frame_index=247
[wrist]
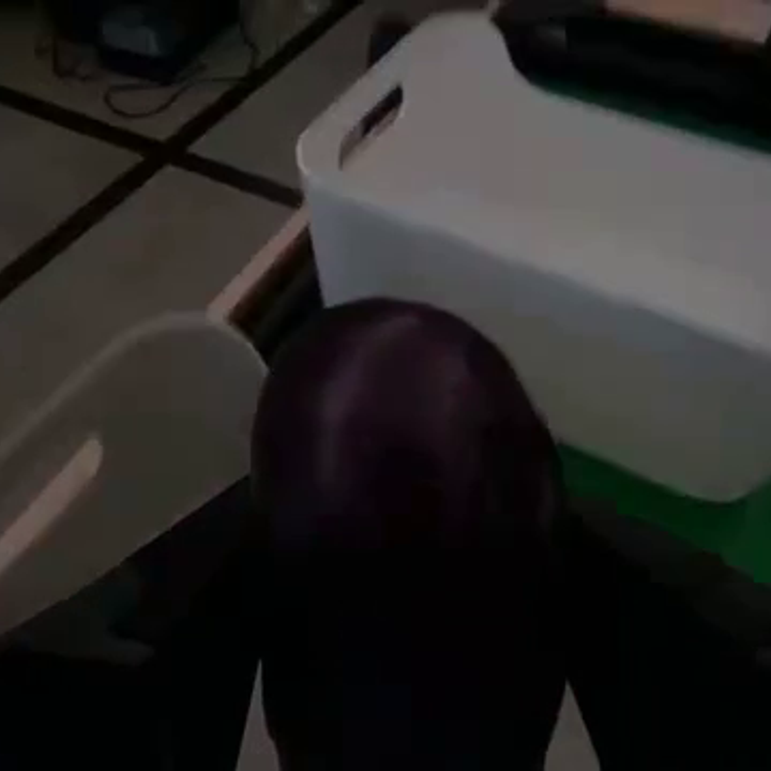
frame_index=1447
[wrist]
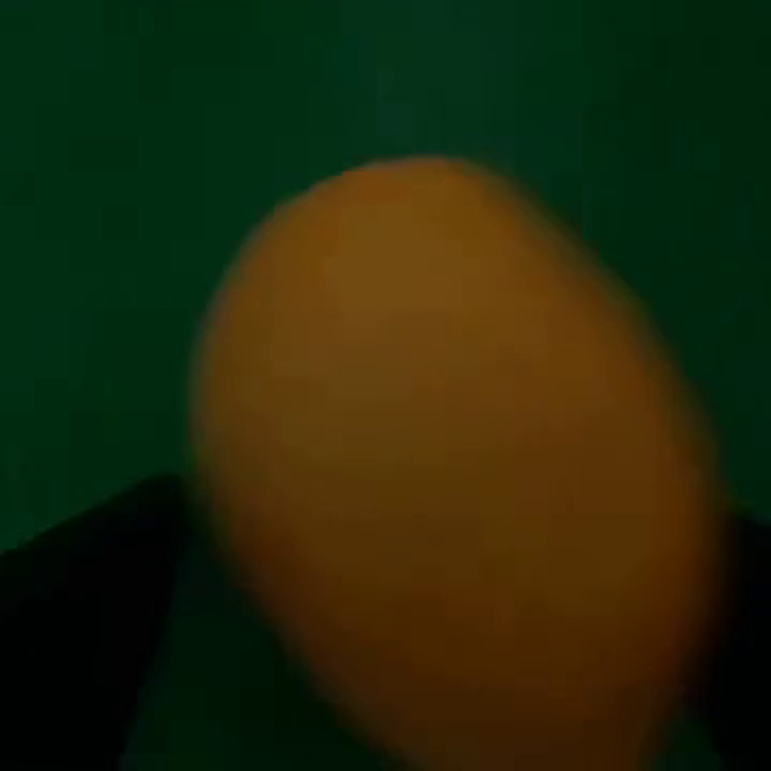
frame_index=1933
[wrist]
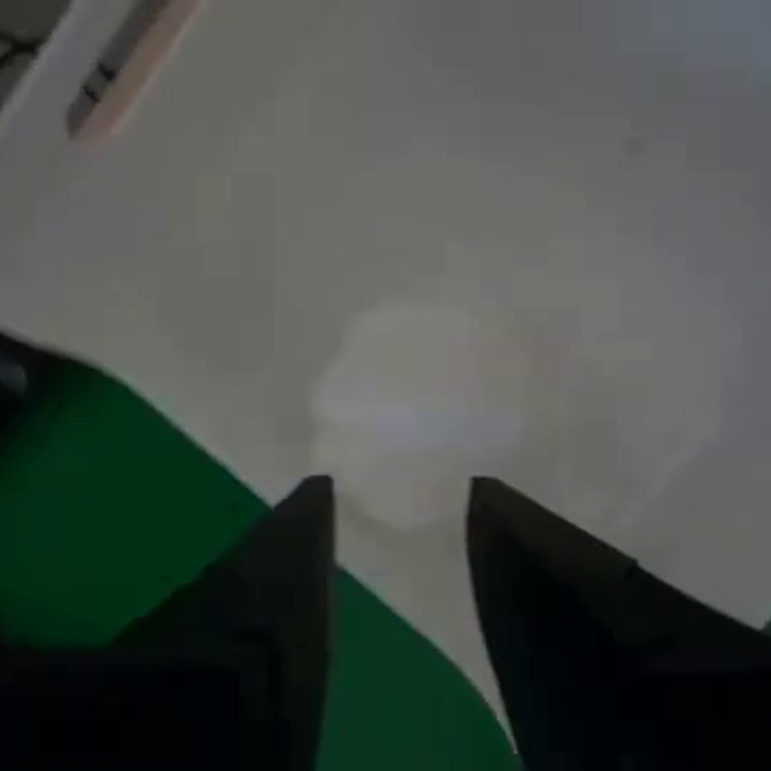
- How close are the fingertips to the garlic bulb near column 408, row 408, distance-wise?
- 3.8 in
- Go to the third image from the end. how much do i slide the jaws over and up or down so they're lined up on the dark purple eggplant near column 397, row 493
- left by 0.2 in / up by 0.7 in
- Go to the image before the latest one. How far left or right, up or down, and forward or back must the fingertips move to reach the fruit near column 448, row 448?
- right by 0.0 in / up by 1.0 in / back by 1.2 in
